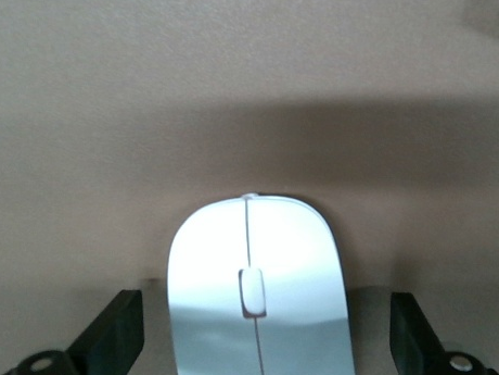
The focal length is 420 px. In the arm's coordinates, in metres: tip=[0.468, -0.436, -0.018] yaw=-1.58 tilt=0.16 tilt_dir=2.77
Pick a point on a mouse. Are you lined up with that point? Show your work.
Mouse: pixel (258, 292)
Going straight down, the gripper lands at: (267, 302)
Gap right in the image ≈ 0.001 m
Gap up in the image ≈ 0.020 m
Image right, in the arm's axes = (cos(yaw), sin(yaw)) = (cos(-1.58), sin(-1.58)) = (-0.009, -1.000)
Image up, in the arm's axes = (-sin(yaw), cos(yaw)) = (1.000, -0.009)
Move = gap right * image right + gap up * image up = 0.001 * (-0.009, -1.000) + 0.020 * (1.000, -0.009) = (0.020, -0.001) m
Target = tip + move = (0.468, -0.436) + (0.020, -0.001) = (0.488, -0.437) m
Distance to move = sqrt(0.020^2 + (-0.001)^2) = 0.02002 m
Lined up (within 0.02 m)? 0.02002 >= 0.02, so no
